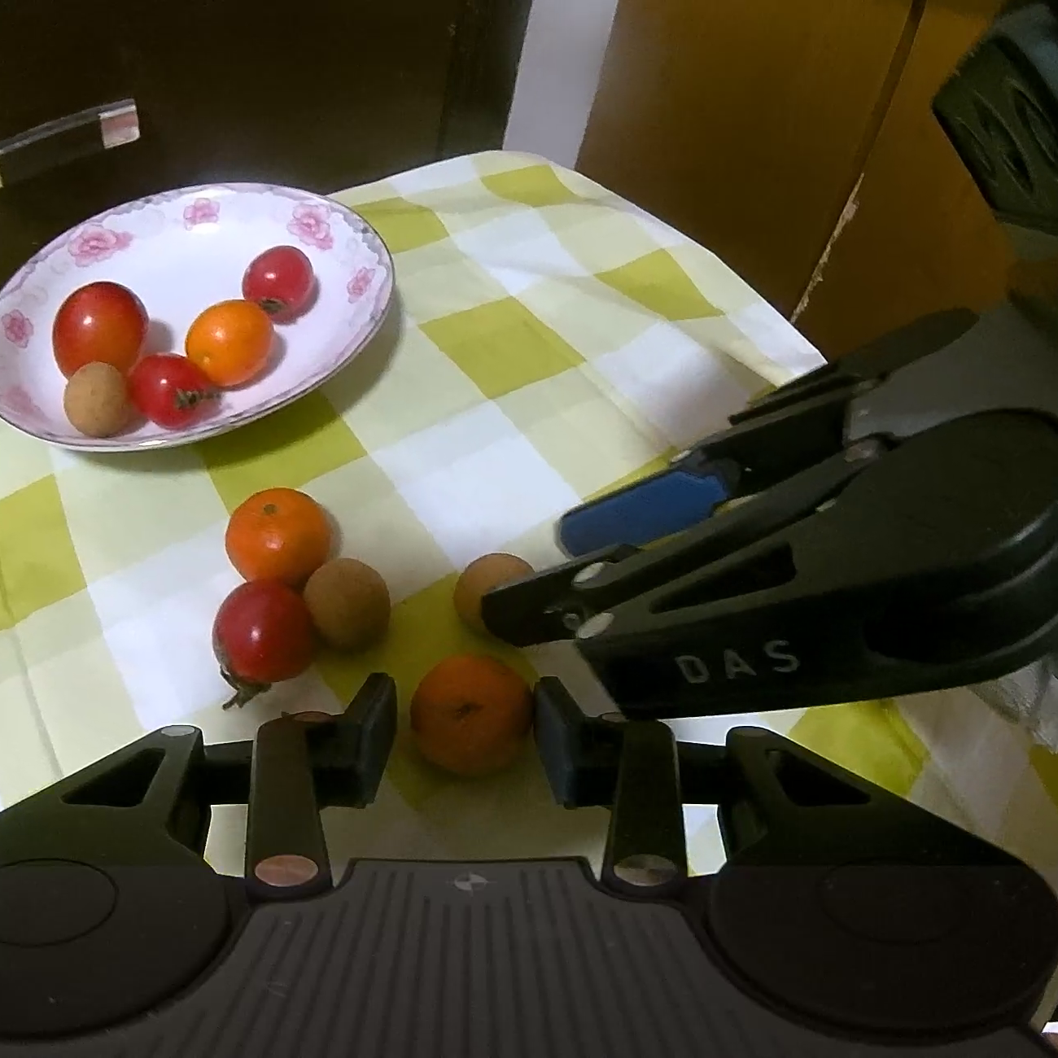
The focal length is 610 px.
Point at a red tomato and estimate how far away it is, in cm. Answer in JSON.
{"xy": [262, 631], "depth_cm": 16.0}
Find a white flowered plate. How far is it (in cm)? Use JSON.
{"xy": [358, 237], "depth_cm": 25.1}
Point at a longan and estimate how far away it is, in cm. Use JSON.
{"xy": [347, 603], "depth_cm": 17.3}
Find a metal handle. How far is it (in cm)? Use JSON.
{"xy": [52, 147], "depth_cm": 18.6}
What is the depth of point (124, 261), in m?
0.248
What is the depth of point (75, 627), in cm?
16.8
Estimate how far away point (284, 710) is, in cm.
17.0
